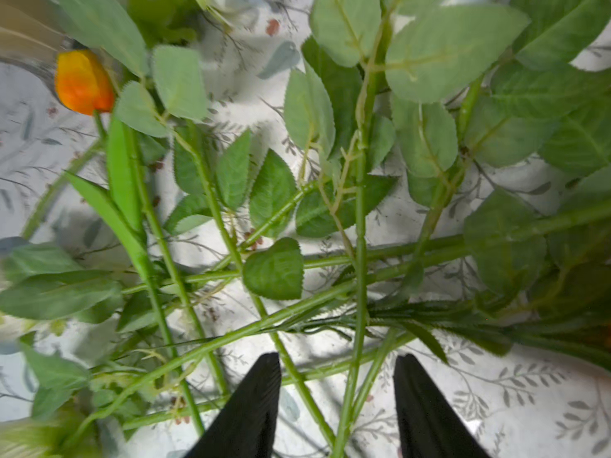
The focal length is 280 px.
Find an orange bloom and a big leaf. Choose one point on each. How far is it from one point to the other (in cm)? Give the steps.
Orange bloom: at (84, 90), depth ≈ 19.6 cm
Big leaf: at (444, 48), depth ≈ 10.4 cm
Difference across the image ≈ 22.0 cm
Depth difference = 19.6 − 10.4 = 9.2 cm
Distance = √(difference across the image² + depth difference²) = √(22.0² + 9.2²) = 23.8 cm
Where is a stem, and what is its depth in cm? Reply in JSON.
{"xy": [37, 216], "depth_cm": 25.0}
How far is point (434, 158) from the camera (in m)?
0.126
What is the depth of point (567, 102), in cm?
12.6
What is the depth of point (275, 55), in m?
0.190
